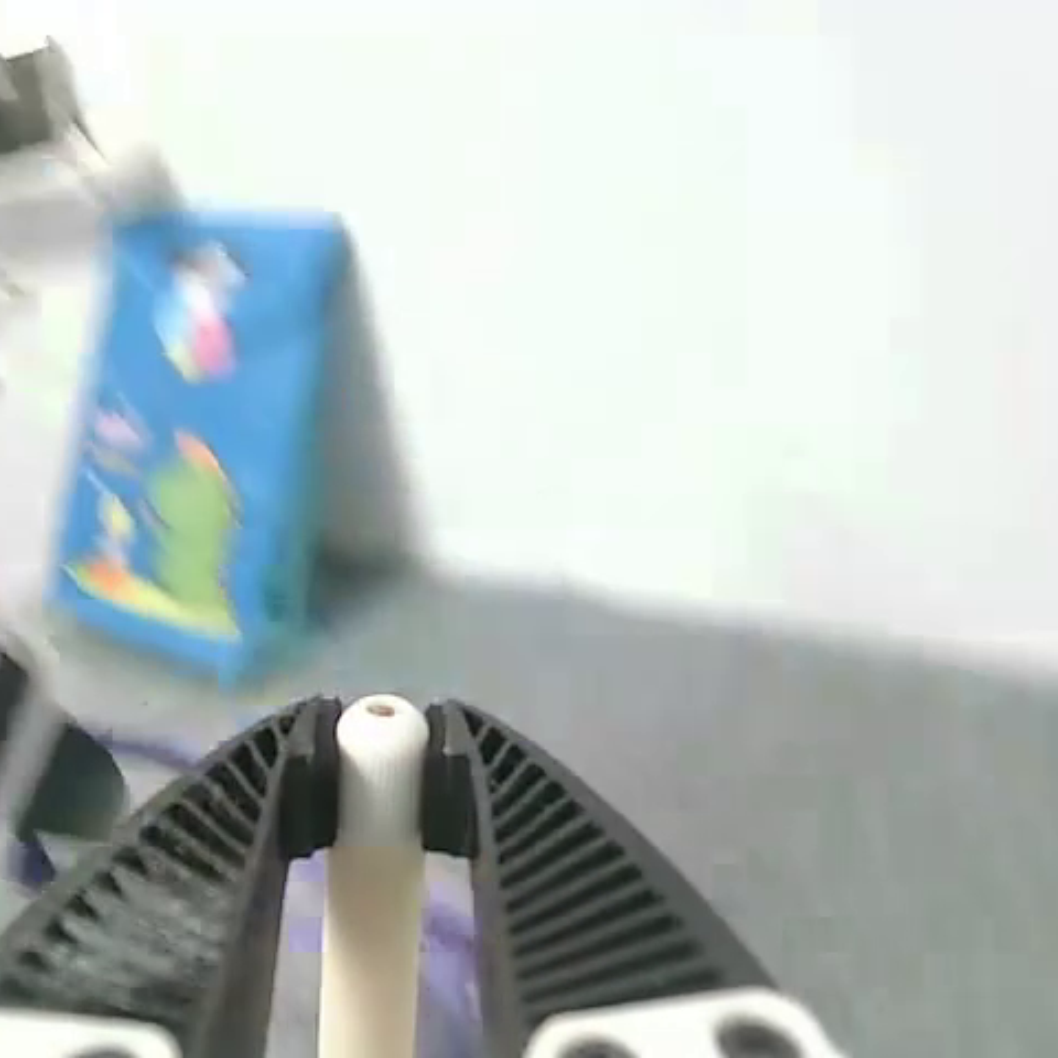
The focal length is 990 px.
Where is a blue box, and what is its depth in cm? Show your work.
Location: (221, 441)
Edge pixels: (172, 656), (222, 211)
Apparent size = sqrt((222 - 172)^2 + (656 - 211)^2) = 448 px
True size: about 27.4 cm
Depth = focal length * true size / apparent size = 990 * 27.4 / 448 = 60.5 cm
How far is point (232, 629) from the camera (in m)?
0.577
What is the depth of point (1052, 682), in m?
0.455
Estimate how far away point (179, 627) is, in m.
0.599
